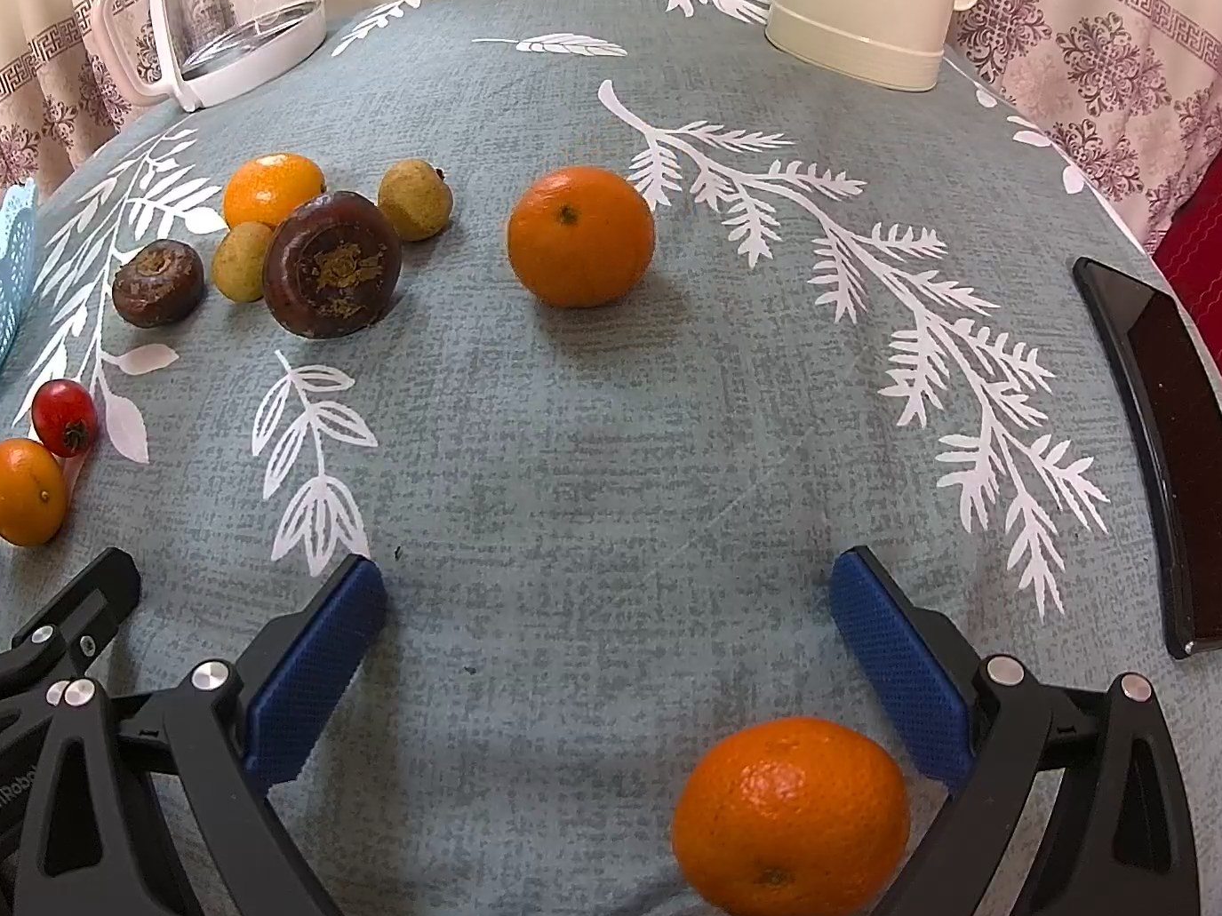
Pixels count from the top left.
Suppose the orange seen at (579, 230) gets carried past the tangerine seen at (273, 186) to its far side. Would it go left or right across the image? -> Left
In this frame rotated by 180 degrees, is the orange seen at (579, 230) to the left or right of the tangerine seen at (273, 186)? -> Left
